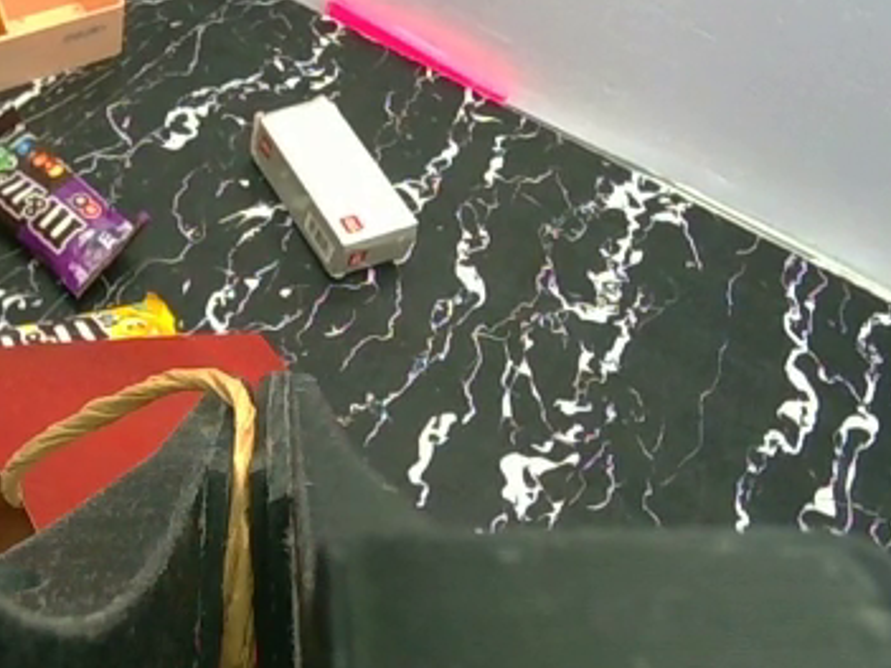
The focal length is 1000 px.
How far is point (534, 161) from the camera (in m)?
0.714
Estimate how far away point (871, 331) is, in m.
0.672
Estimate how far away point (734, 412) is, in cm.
60.4
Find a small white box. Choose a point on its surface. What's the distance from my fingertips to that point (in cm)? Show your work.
Where the fingertips would meet: pixel (257, 391), depth ~ 14.9 cm
Small white box: pixel (346, 207), depth ~ 60.1 cm
Forward = object depth - fingertip depth = 60.1 - 14.9 = 45.2 cm
Right of the fingertips ~ 2.9 cm
Down from the fingertips ~ -6.0 cm
Total distance = sqrt(forward**2 + right**2 + down**2) = sqrt(45.2**2 + 2.9**2 + (-6.0)**2) = 45.7 cm
